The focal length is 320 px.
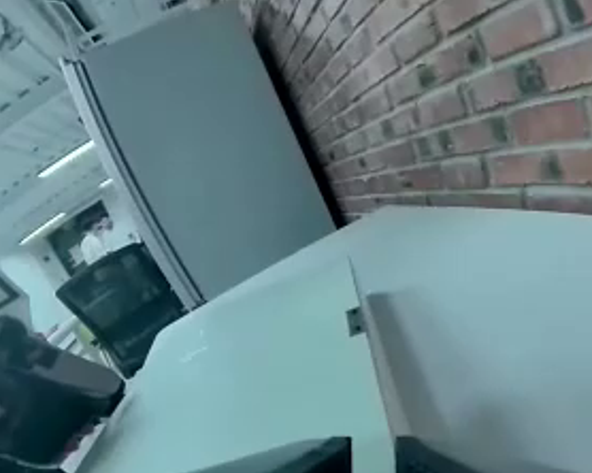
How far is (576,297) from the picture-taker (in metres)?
0.193

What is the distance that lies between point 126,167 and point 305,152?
576 millimetres

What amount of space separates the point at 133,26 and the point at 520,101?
2873 millimetres

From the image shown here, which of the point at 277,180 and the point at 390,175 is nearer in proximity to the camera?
the point at 390,175

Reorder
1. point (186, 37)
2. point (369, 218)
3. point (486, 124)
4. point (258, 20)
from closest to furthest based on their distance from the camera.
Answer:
point (486, 124) → point (369, 218) → point (186, 37) → point (258, 20)

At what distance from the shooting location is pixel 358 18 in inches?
22.25

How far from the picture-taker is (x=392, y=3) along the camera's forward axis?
1.522ft

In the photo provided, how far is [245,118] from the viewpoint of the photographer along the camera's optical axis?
0.995 m

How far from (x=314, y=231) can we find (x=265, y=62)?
26.46 inches

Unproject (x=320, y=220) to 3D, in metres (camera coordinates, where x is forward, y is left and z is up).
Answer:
(1.081, -0.080, 0.054)

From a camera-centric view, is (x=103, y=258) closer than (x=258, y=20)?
No

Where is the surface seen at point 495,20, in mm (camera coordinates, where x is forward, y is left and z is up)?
(315, -226, 276)

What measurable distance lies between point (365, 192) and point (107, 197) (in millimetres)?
4942

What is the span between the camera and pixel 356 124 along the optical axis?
77.8 cm

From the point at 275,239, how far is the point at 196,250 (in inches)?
9.59

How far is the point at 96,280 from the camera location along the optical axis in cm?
155.0

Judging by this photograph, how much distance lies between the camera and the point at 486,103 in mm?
389

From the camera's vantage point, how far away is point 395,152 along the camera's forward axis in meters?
0.676

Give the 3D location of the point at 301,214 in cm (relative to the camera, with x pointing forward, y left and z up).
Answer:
(106.2, -1.6, 7.3)

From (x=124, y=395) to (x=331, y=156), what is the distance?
2.964 feet

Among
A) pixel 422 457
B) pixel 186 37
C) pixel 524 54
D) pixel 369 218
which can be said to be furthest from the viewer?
pixel 186 37

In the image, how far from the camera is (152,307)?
1655 millimetres

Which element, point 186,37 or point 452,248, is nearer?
point 452,248
